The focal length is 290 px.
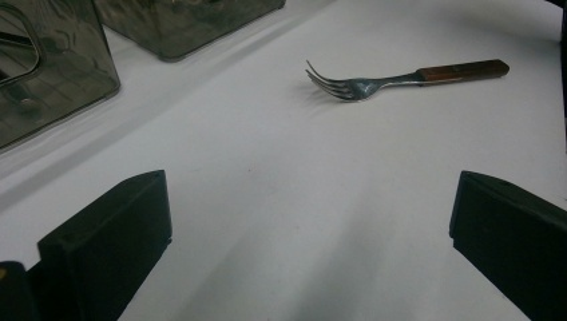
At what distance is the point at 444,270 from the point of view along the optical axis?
0.136 m

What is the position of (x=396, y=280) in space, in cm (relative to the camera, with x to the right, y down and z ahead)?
(5.1, 5.4, 13.0)

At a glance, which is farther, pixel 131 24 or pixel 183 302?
pixel 131 24

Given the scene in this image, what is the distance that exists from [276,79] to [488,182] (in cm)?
16.0

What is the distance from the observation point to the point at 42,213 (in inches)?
4.91

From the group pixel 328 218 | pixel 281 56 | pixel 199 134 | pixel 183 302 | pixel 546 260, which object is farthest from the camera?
pixel 281 56

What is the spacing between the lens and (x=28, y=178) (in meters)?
0.134

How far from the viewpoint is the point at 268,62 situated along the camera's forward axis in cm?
22.2

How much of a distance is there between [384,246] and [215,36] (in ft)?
0.621

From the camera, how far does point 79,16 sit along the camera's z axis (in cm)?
13.7

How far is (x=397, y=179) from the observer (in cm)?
16.7

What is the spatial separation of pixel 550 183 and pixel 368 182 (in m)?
0.124

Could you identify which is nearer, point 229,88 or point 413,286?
point 413,286

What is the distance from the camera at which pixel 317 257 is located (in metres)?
0.131

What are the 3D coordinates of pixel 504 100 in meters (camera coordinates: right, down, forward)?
(0.184, -0.049, 0.237)

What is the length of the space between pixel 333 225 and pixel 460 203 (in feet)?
0.231

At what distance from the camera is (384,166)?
0.172m

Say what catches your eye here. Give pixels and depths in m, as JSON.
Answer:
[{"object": "fork", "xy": [401, 76], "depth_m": 0.226}]
